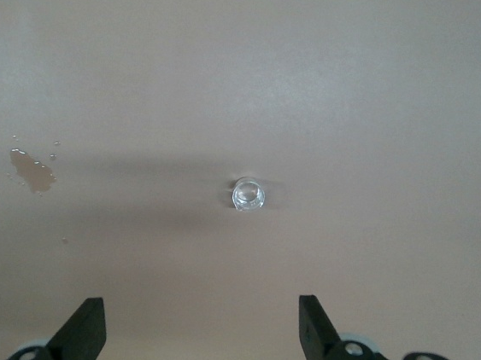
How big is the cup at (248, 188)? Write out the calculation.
True size ≈ 5.8 cm
Edges: (248, 177), (248, 210)
Size in pixels = 210 - 177 = 33 px
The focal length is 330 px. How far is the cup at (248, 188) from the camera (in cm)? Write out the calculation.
Distance = focal length × true size / size in pixels = 330 × 5.8 / 33 = 58.0 cm
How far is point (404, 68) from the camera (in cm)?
53.6
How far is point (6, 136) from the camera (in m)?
0.57
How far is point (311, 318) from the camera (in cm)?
13.1
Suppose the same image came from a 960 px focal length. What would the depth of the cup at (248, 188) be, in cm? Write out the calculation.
Distance = focal length × true size / size in pixels = 960 × 5.8 / 33 = 168.7 cm
